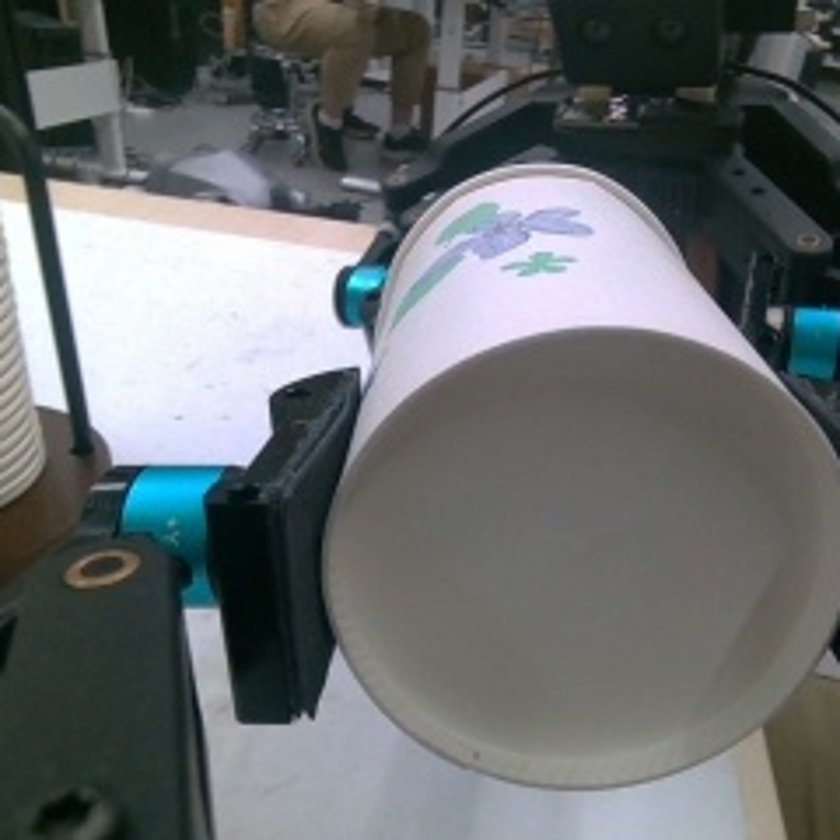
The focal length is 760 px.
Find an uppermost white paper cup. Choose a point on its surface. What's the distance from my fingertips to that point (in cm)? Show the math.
Where the fingertips would meet: pixel (566, 462), depth ≈ 11.2 cm
Uppermost white paper cup: pixel (586, 547), depth ≈ 7.9 cm
Forward = object depth - fingertip depth = 7.9 - 11.2 = -3.3 cm
Right of the fingertips ≈ -0.1 cm
Down from the fingertips ≈ 0.7 cm
Total distance = √(forward² + right² + down²) = √((-3.3)² + (-0.1)² + 0.7²) = 3.4 cm
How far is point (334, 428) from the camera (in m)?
0.089
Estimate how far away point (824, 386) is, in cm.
10.2
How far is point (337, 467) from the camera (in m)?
0.089
